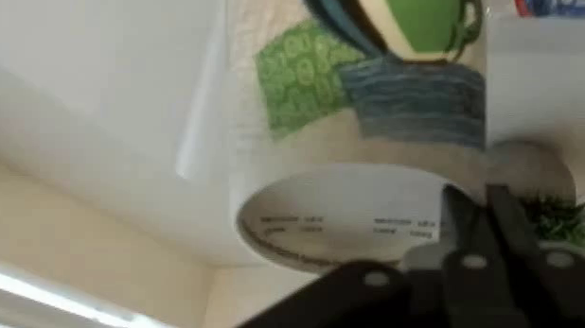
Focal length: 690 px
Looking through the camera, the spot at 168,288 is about 949 millimetres away.
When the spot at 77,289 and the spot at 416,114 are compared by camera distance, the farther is the spot at 77,289.
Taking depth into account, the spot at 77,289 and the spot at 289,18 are 752 millimetres apart.
